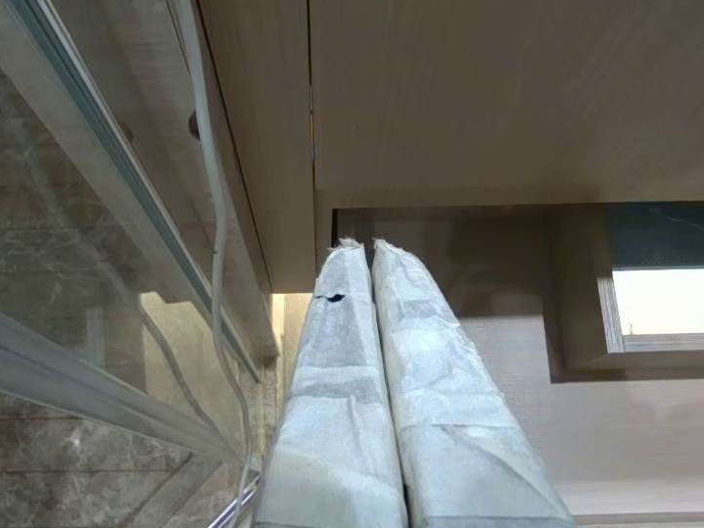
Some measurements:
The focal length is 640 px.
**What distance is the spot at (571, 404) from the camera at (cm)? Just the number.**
75.0

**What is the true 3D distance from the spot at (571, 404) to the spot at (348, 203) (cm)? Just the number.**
36.4

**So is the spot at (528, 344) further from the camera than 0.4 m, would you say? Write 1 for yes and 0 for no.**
1

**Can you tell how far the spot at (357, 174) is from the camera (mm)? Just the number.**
534

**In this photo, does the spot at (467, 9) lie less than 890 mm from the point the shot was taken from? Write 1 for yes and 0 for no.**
1

